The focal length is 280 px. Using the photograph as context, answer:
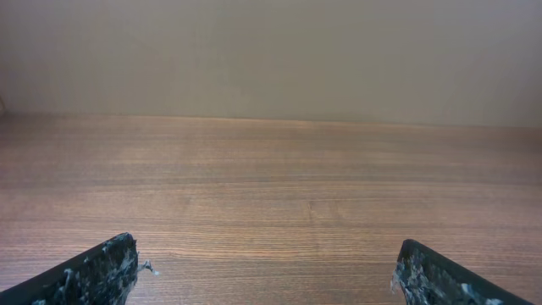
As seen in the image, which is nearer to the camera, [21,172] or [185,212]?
[185,212]

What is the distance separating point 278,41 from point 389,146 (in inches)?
11.95

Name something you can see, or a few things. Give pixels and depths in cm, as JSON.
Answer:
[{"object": "plain beige wall", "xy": [271, 51], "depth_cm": 55.8}]

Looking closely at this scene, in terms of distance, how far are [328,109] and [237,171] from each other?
0.291 meters

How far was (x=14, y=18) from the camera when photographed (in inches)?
20.46

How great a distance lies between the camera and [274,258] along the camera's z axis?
0.298 meters

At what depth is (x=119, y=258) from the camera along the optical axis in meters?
0.084

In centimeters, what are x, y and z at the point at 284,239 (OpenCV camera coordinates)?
(1.5, 10.1, 32.2)

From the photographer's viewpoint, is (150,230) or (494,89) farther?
(494,89)

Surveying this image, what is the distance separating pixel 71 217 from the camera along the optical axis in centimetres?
33.6

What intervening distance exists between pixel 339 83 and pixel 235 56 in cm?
22.8

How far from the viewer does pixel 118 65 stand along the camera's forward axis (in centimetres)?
56.9

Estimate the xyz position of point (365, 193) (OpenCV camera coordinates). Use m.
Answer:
(0.138, 0.059, 0.405)

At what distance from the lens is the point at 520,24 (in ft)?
1.759

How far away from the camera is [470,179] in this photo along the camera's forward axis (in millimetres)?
454

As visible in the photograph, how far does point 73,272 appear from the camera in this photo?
0.066 m

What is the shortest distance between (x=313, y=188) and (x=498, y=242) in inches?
9.30
